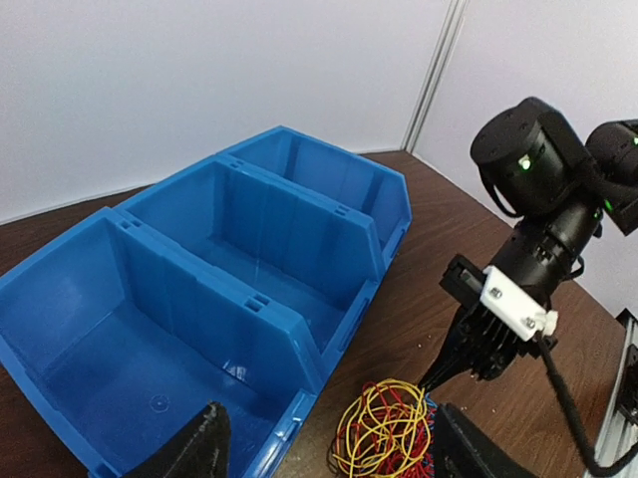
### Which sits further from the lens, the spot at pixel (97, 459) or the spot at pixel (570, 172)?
the spot at pixel (570, 172)

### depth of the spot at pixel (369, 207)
19.2 inches

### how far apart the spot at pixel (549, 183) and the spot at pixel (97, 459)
12.3 inches

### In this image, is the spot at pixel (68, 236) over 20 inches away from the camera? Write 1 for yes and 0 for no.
0

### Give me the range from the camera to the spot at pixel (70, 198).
17.1 inches

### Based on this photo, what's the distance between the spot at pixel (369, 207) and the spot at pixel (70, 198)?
19.0 inches

